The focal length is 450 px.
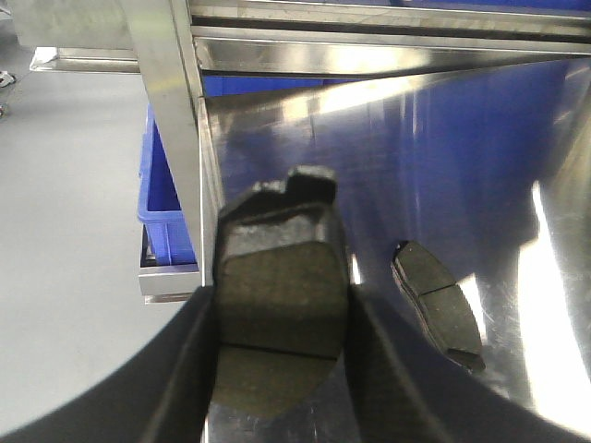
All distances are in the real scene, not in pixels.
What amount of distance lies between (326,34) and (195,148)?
220 mm

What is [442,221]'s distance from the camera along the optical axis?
411mm

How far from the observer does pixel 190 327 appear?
0.093m

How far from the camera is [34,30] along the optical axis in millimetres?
526

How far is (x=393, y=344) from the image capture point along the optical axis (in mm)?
87

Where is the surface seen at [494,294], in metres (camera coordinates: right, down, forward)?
(0.164, 0.072, 0.359)

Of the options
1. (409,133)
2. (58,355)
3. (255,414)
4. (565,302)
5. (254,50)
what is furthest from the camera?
(58,355)

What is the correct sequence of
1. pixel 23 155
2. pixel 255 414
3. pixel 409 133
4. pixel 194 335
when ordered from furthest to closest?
pixel 23 155, pixel 409 133, pixel 255 414, pixel 194 335

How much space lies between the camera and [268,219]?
108 mm

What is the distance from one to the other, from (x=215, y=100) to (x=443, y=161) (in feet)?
0.875

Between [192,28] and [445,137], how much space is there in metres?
0.307

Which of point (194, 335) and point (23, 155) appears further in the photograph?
point (23, 155)

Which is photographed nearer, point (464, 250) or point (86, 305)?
point (464, 250)

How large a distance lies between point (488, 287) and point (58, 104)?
187.1 cm

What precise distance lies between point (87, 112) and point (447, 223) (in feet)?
5.638

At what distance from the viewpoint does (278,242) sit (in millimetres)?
102

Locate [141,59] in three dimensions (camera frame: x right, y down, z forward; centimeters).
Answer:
(-15.7, -15.9, 51.5)

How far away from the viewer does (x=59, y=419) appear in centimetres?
6.2

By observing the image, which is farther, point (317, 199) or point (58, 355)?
point (58, 355)

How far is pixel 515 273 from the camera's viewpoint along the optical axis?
0.373 metres

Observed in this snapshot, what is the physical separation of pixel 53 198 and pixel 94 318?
1.637ft

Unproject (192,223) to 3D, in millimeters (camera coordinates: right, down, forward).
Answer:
(-140, 33, 713)

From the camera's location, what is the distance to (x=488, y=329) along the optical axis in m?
0.338
